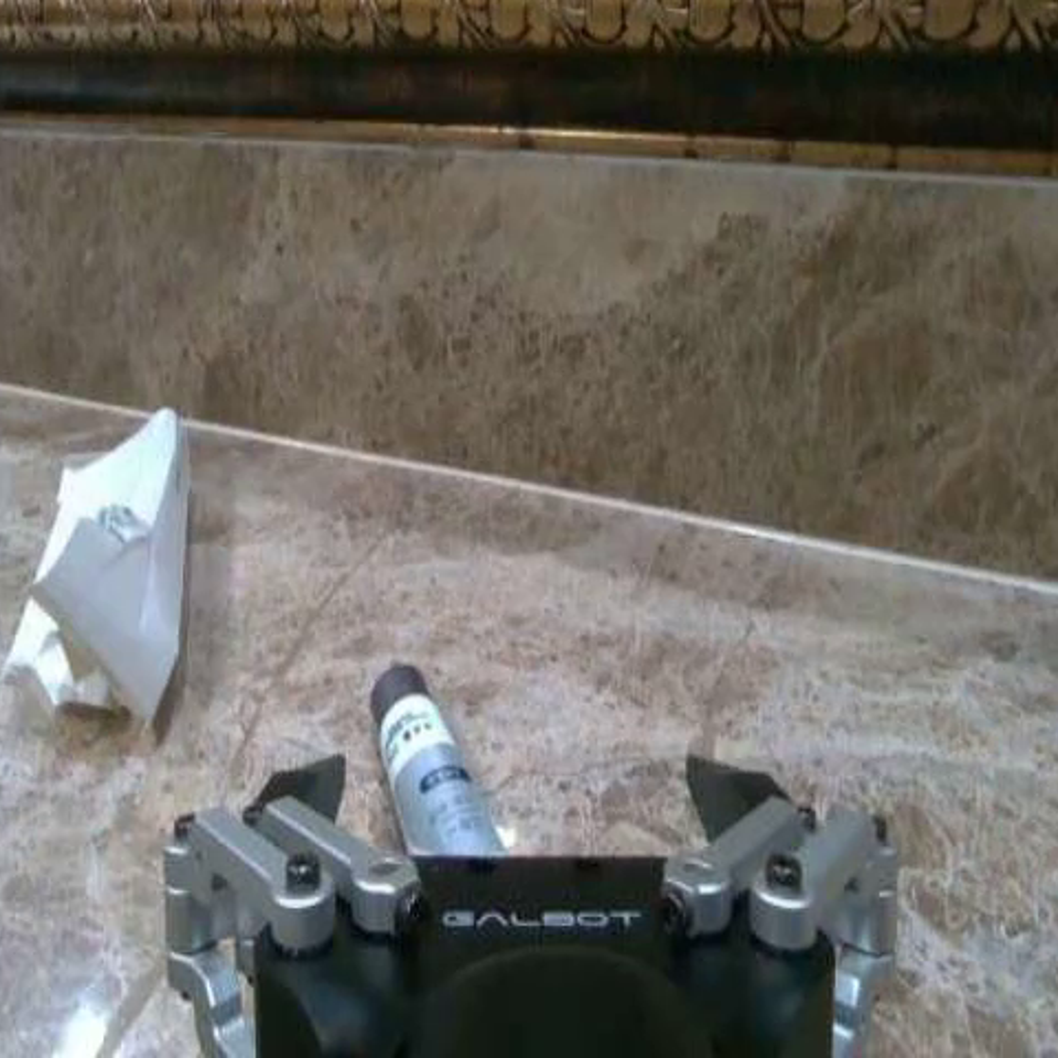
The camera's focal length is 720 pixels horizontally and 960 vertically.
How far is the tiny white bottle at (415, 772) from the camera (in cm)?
21.9
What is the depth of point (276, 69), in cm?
33.4
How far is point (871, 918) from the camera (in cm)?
15.2
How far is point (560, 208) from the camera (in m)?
0.319
